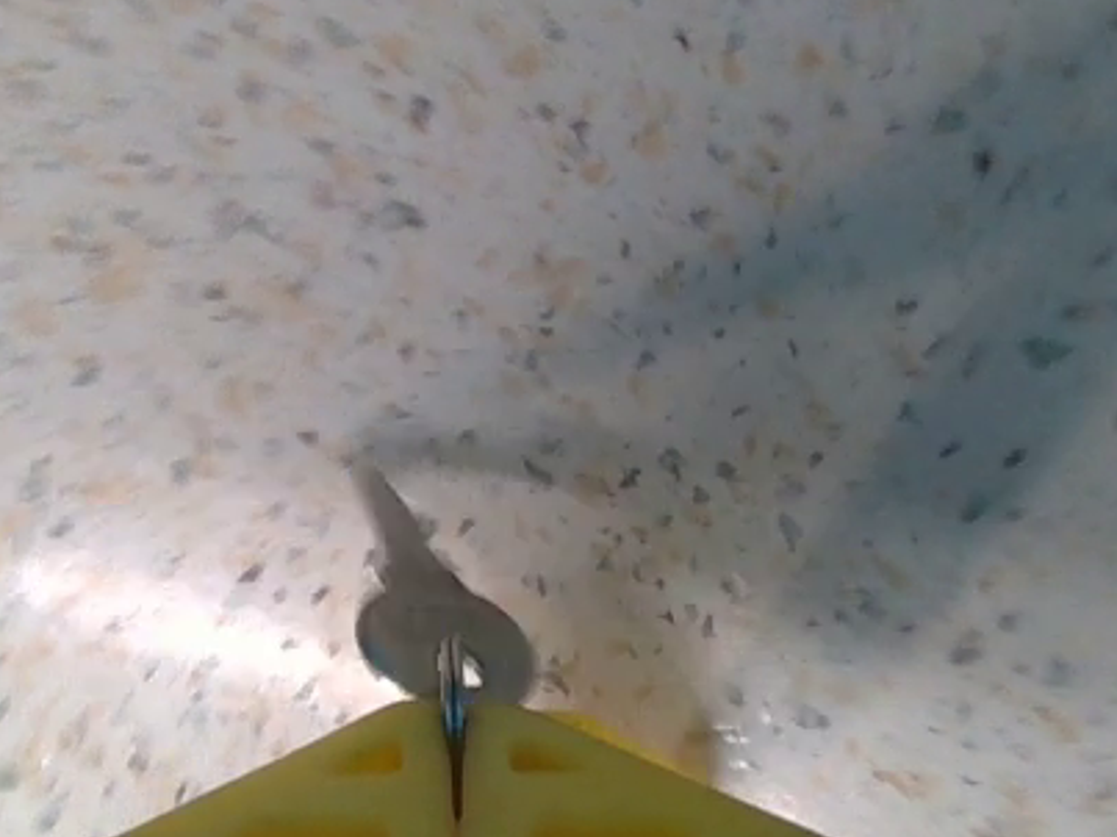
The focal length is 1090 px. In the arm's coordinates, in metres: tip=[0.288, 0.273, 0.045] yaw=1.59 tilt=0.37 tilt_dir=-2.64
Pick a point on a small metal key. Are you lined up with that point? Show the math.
Small metal key: at (425, 611)
Where the gripper would land: (514, 609)
Error right in the image ~ -0.011 m
Error up in the image ~ -0.001 m
Image right, in the arm's axes = (cos(yaw), sin(yaw)) = (cos(1.59), sin(1.59)) = (-0.019, 1.000)
Image up, in the arm's axes = (-sin(yaw), cos(yaw)) = (-1.000, -0.019)
Move = error right * image right + error up * image up = -0.011 * (-0.019, 1.000) + (-0.001) * (-1.000, -0.019) = (0.001, -0.011) m
New position = tip + move = (0.288, 0.273) + (0.001, -0.011) = (0.289, 0.262) m
Length of the move = sqrt(0.001**2 + (-0.011)**2) = 0.011 m
Lined up (within 0.02 m)? 0.011 < 0.02, so yes
